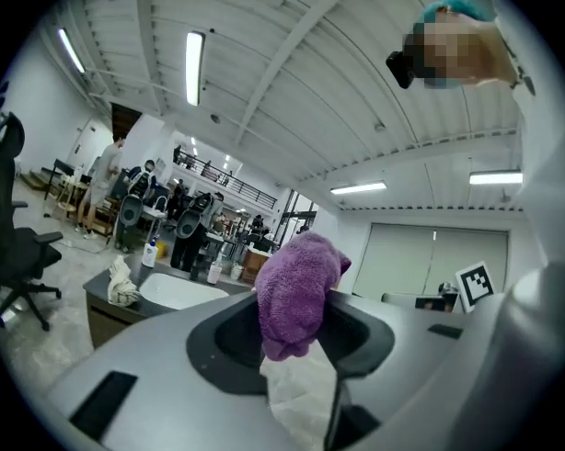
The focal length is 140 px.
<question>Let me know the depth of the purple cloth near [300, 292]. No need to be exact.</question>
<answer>The depth is 7cm.</answer>
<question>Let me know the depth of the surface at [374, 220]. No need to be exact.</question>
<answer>The depth is 351cm.</answer>
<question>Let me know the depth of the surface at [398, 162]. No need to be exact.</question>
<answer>The depth is 153cm.</answer>
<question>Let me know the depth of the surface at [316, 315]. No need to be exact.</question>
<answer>The depth is 7cm.</answer>
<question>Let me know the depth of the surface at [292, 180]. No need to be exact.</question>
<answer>The depth is 357cm.</answer>
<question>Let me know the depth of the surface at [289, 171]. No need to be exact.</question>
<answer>The depth is 342cm.</answer>
